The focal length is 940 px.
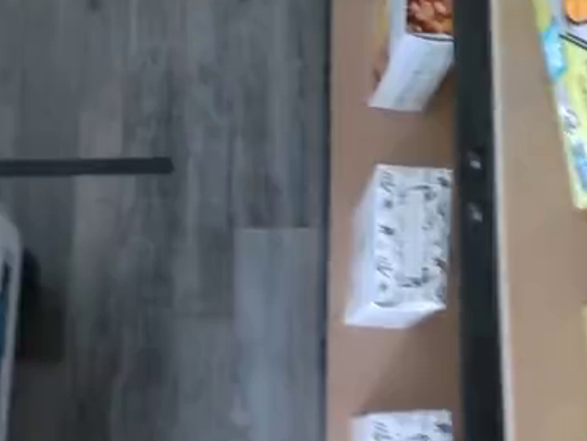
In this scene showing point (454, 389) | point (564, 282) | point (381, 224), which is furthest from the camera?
point (454, 389)

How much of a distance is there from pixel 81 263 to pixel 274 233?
0.209 meters

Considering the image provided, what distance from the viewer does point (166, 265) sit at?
3.430 feet

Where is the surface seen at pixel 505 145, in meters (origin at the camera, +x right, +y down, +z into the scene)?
(0.075, -0.026, 0.329)

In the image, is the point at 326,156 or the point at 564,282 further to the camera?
the point at 326,156

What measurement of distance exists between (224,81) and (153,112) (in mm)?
88

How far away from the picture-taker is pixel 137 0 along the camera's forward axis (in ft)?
3.634

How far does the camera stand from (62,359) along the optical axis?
1018 mm

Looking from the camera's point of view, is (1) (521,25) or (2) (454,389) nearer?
(1) (521,25)

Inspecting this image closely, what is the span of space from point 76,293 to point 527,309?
782mm

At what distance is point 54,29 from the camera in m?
1.096

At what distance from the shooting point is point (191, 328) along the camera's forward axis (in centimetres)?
103.3

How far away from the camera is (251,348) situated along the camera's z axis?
103.3 centimetres

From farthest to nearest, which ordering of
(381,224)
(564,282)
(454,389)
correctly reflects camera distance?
1. (454,389)
2. (381,224)
3. (564,282)

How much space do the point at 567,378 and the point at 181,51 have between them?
85.2 cm

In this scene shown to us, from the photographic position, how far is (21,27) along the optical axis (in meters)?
1.095

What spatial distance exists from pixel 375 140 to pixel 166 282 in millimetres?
274

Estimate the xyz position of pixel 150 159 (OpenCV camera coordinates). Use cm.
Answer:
(-15.9, -6.8, 106.8)

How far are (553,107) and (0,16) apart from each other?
895 mm

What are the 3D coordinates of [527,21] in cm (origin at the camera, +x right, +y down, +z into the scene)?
(8.5, -7.2, 33.9)

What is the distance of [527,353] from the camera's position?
313 millimetres

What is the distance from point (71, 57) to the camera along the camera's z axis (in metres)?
1.089

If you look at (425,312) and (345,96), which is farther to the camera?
(345,96)
